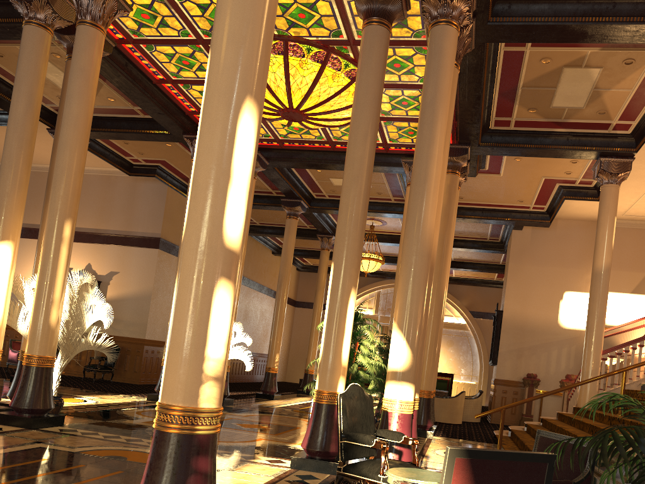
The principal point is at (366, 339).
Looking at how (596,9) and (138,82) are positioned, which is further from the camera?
(138,82)

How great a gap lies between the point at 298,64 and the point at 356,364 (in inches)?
200

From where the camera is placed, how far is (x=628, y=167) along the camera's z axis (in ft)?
35.2

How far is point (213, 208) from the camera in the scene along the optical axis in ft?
9.97

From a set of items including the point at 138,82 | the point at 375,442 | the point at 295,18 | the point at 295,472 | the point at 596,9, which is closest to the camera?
the point at 375,442

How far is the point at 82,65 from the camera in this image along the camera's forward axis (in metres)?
7.25

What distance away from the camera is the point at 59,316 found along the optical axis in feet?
23.8

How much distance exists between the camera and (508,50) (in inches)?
324

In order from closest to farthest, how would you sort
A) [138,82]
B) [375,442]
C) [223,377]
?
[223,377] < [375,442] < [138,82]

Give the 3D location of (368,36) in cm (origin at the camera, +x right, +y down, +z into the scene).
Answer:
(-1, -364, 658)

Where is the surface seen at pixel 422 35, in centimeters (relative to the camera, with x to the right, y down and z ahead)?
(78, -448, 807)

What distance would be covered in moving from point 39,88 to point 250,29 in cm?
609

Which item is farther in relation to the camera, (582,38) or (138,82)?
(138,82)

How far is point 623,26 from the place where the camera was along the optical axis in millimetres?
6941

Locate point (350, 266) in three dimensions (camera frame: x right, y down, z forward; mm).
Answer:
(-189, -861, 6432)

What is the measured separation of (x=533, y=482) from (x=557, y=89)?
830 centimetres

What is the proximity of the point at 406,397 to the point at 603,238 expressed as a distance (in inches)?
267

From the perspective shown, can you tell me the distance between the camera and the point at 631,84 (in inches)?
345

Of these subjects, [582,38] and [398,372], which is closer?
[398,372]

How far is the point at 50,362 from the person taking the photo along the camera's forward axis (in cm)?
717

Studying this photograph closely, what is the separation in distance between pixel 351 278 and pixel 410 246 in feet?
2.55

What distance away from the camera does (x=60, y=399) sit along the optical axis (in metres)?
7.89

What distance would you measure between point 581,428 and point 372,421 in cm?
508
